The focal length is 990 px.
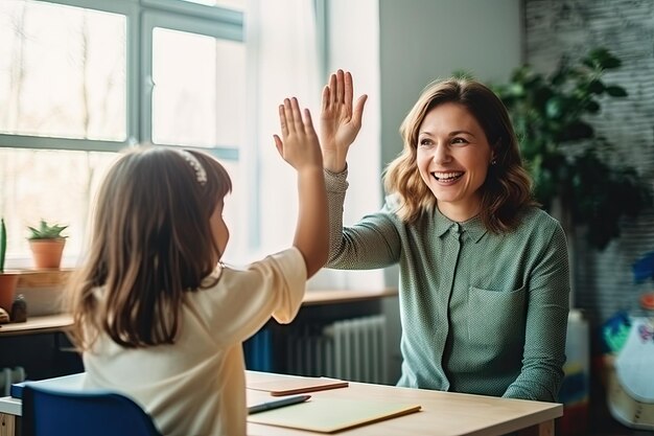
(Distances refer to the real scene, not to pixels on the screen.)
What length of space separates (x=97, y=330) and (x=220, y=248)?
0.75 feet

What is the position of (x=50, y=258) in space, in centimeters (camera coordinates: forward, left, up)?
(348, 97, -14)

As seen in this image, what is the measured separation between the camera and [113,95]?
3.84 meters

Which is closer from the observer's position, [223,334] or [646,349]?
[223,334]

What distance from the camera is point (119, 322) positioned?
4.72 ft

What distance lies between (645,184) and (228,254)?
220 cm

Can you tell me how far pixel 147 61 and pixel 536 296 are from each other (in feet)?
7.35

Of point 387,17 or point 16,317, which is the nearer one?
point 16,317

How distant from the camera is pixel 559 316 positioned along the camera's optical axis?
219 cm

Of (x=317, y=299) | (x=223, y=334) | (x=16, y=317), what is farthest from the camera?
(x=317, y=299)

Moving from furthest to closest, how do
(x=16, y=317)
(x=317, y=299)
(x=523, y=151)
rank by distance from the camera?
(x=523, y=151) > (x=317, y=299) > (x=16, y=317)

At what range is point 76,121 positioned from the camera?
3.71 m

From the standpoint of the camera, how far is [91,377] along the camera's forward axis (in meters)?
1.51

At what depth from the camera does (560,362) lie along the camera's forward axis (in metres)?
2.17

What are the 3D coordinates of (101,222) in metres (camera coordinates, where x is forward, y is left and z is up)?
(1.50, 0.34, -0.01)

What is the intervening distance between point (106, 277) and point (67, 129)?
2302 mm

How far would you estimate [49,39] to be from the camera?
3631 mm

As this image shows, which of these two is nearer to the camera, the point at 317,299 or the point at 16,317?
the point at 16,317

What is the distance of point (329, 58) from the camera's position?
4.55m

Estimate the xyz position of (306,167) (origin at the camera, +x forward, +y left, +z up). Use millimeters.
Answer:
(1681, 35, 85)

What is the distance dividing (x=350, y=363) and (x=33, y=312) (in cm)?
145

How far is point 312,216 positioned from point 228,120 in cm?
265

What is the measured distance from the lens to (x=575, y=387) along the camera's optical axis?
4.66 metres
